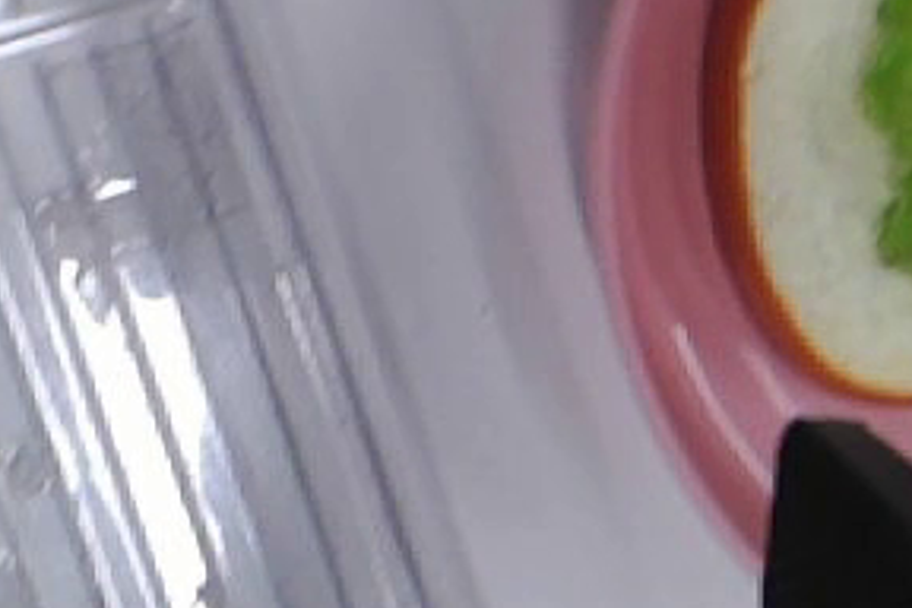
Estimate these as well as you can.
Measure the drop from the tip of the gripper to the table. Approximately 18 centimeters.
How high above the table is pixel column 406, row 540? Approximately 0 centimeters.
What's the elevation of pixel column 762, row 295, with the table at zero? Approximately 2 centimeters.
